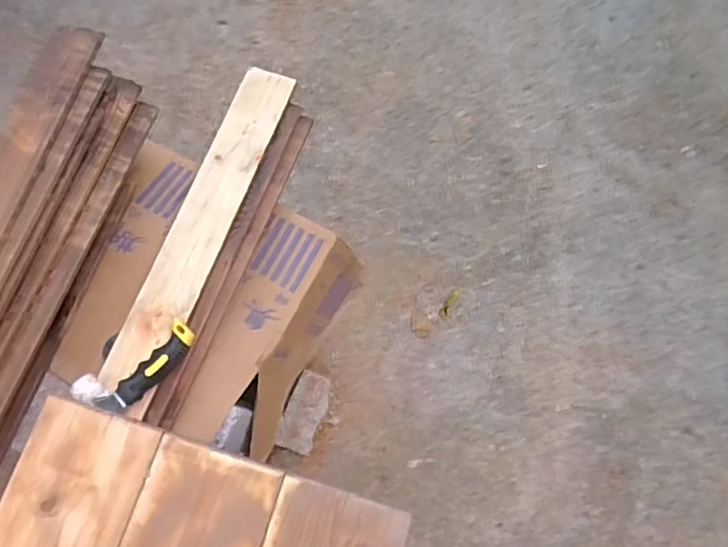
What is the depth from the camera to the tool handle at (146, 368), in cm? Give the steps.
Edges: (93, 402), (187, 325)
Actual size across the view: about 15.9 cm
Size in the image = sqrt((187 - 93)^2 + (402 - 325)^2) = 122 px
Focal length: about 550 px
Depth = focal length * actual size / size in the image = 550 * 15.9 / 122 = 71.7 cm
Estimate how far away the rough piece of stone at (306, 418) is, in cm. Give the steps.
Edges: (321, 375), (288, 450)
Actual size across the view: about 18.3 cm
Size in the image = sqrt((321 - 288)^2 + (450 - 375)^2) = 82 px
Depth = focal length * actual size / size in the image = 550 * 18.3 / 82 = 122.7 cm
